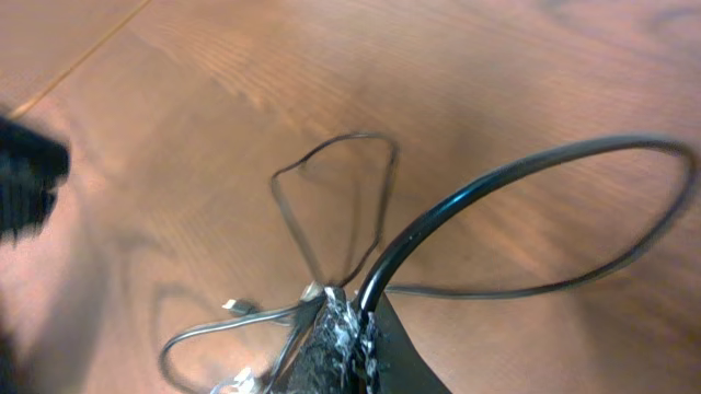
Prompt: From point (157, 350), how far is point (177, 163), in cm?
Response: Somewhere around 21.5 cm.

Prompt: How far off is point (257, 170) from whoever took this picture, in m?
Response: Around 0.377 m.

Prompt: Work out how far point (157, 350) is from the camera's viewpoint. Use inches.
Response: It's roughly 12.4 in from the lens.

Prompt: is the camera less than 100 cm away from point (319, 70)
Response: yes

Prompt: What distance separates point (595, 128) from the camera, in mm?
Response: It's about 274 mm away.

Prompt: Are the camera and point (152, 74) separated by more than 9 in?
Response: yes

